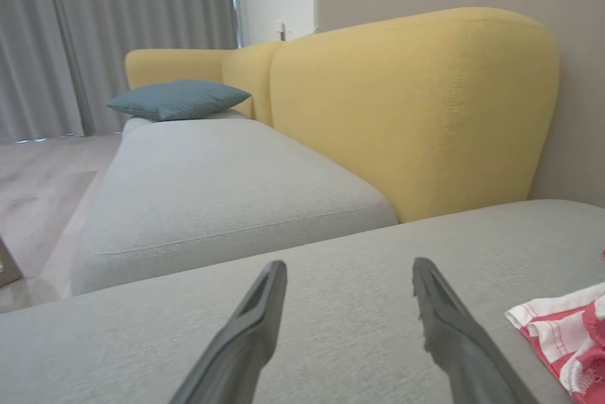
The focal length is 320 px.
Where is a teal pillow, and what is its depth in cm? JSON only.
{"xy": [179, 100], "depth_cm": 137.0}
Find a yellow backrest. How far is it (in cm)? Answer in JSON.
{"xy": [416, 95], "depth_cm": 59.3}
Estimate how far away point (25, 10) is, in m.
2.32
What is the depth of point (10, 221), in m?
1.26
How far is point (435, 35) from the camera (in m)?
0.56
